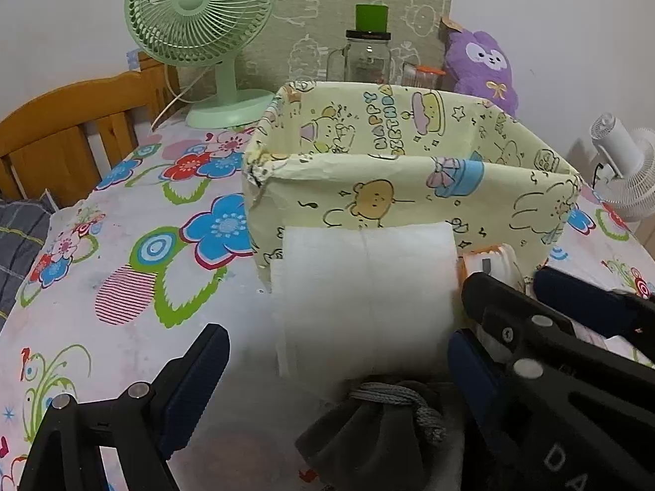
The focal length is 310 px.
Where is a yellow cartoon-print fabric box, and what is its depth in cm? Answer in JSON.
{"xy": [409, 190], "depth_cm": 13.9}
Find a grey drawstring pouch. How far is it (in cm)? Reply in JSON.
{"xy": [374, 439], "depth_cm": 9.5}
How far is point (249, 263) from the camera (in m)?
0.22
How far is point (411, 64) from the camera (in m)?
0.50
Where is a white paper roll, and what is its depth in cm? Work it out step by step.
Pixel: (364, 290)
Edge pixels: (360, 230), (372, 373)
Apparent size = √((372 - 360)² + (373 - 230)²) = 144 px
Real size ≈ 6.3 cm
Distance = focal length · real size / apparent size = 310 · 6.3 / 144 = 13.6 cm
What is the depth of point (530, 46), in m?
0.49
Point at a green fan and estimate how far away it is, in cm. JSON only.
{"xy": [200, 6], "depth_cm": 26.5}
